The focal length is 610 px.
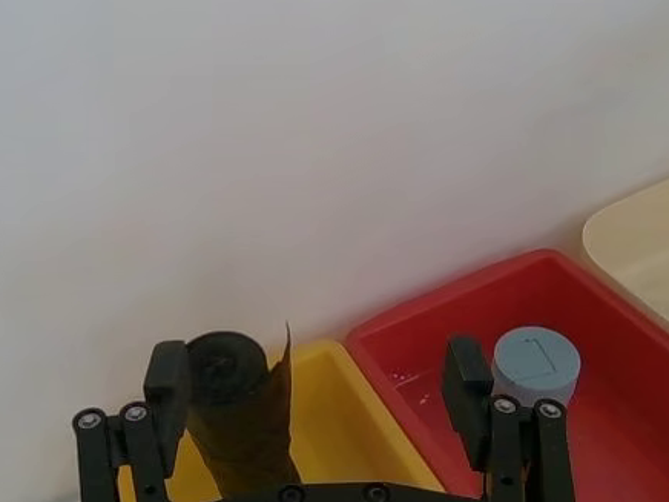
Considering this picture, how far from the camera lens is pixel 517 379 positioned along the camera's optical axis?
0.35 m

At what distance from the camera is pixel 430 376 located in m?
0.46

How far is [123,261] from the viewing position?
0.33 m

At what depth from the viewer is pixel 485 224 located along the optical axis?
462mm

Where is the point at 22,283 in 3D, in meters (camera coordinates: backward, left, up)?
(-0.302, 0.160, -0.016)

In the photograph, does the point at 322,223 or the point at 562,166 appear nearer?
the point at 322,223

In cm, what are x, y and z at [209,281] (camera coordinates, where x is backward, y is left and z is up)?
(-36.1, 7.5, -1.9)

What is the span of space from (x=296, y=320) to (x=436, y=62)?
0.19m

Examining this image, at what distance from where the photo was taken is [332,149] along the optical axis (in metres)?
0.36

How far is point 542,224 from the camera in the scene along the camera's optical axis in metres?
0.50

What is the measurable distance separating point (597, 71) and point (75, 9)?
344 millimetres

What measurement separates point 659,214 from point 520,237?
126 mm

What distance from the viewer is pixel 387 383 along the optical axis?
38.3 cm

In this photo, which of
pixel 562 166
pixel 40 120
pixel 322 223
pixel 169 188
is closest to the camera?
pixel 40 120

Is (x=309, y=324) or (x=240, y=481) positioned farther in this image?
(x=309, y=324)

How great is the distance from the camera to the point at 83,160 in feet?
0.95

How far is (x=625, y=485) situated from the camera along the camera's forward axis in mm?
392

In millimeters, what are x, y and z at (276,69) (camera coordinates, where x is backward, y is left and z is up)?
(-318, 30, 93)

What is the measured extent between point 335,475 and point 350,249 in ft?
0.50

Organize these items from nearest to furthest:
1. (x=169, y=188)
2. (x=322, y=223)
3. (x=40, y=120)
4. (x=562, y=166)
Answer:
(x=40, y=120) < (x=169, y=188) < (x=322, y=223) < (x=562, y=166)

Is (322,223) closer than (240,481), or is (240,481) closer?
(240,481)

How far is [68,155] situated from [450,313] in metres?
0.28

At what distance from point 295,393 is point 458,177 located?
186mm
